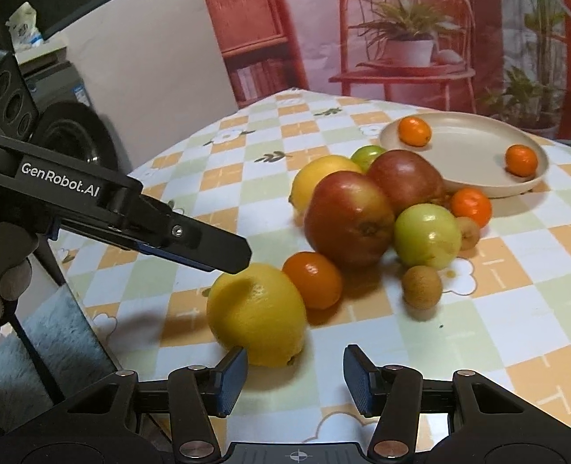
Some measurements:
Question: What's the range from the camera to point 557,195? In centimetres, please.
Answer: 25.3 centimetres

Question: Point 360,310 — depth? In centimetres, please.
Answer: 20.8 centimetres

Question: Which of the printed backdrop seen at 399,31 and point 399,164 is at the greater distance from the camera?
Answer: The printed backdrop seen at 399,31

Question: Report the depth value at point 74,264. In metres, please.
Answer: 0.343 metres

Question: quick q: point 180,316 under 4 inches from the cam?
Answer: No

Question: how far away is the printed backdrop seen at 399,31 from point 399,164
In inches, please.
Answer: 30.9 inches

